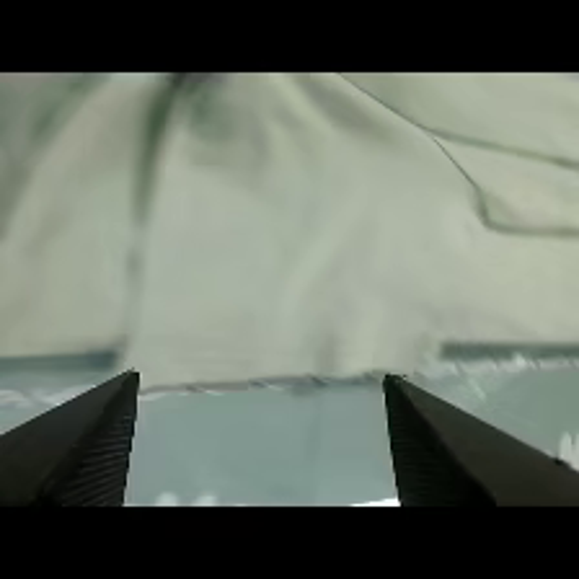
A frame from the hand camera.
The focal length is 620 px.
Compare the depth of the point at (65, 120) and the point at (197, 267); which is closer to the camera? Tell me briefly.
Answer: Going with the point at (65, 120).
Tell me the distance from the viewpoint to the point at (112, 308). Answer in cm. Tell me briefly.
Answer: 26.9 cm or so.
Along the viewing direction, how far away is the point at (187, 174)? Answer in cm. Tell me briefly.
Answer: About 27.4 cm.
